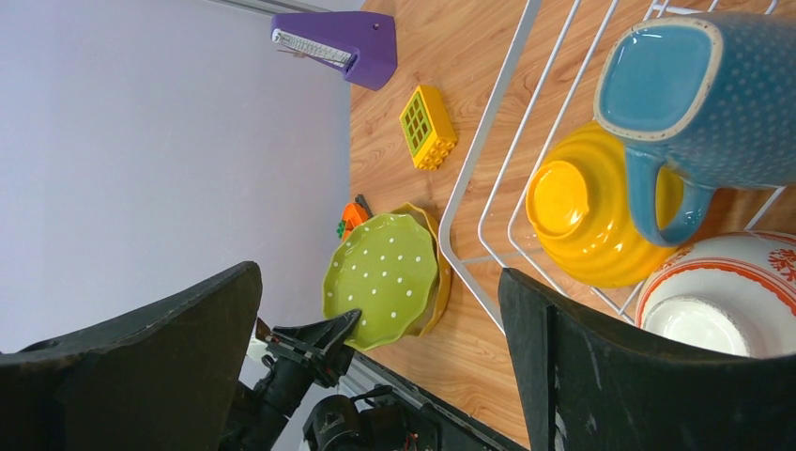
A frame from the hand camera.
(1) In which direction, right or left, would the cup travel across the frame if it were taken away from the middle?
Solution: right
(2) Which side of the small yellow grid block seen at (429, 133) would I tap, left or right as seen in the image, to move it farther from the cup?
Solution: right
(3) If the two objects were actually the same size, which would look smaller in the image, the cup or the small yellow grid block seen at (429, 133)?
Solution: the small yellow grid block
